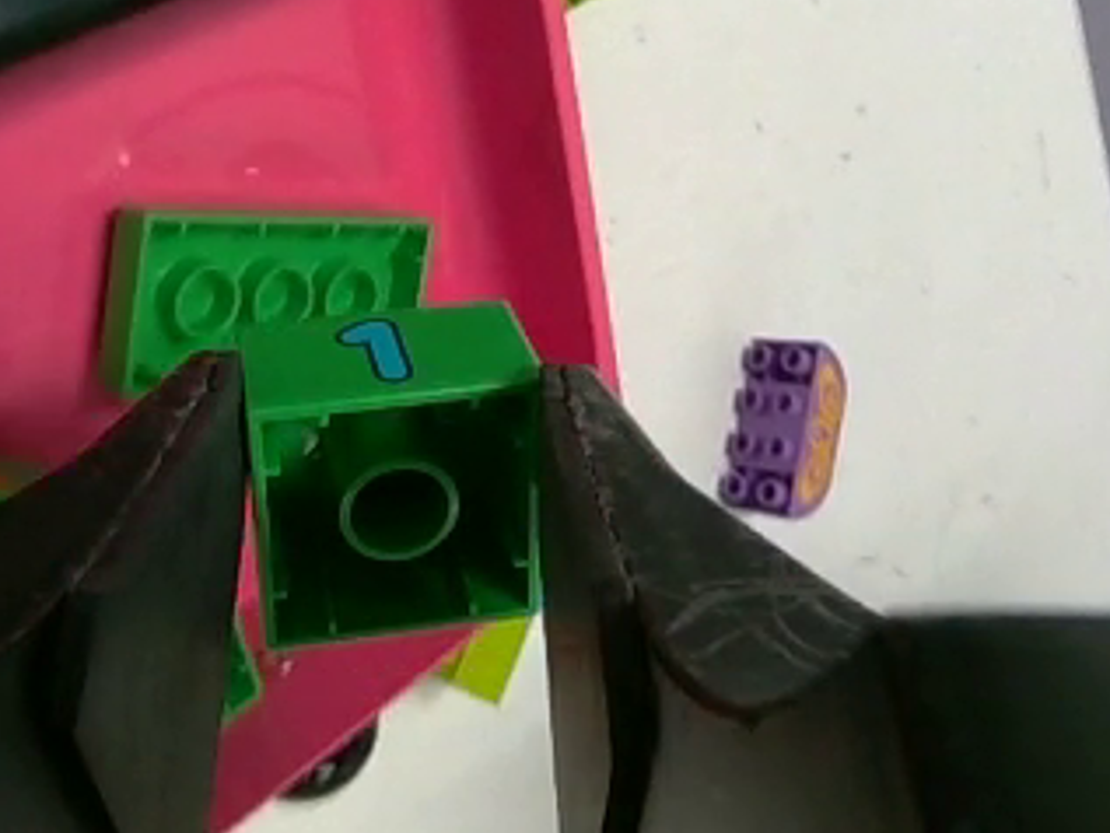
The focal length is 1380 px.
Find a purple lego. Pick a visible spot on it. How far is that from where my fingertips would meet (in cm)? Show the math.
Where the fingertips would meet: pixel (393, 392), depth: about 14.9 cm
Purple lego: pixel (786, 442), depth: about 48.5 cm
Forward = object depth - fingertip depth = 48.5 - 14.9 = 33.6 cm
Right of the fingertips: about 12.7 cm
Down from the fingertips: about 5.6 cm
Distance = sqrt(forward^2 + right^2 + down^2) = sqrt(33.6^2 + 12.7^2 + 5.6^2) = 36.4 cm
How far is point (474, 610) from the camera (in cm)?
15.0
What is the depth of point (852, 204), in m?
0.55
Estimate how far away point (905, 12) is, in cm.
56.9
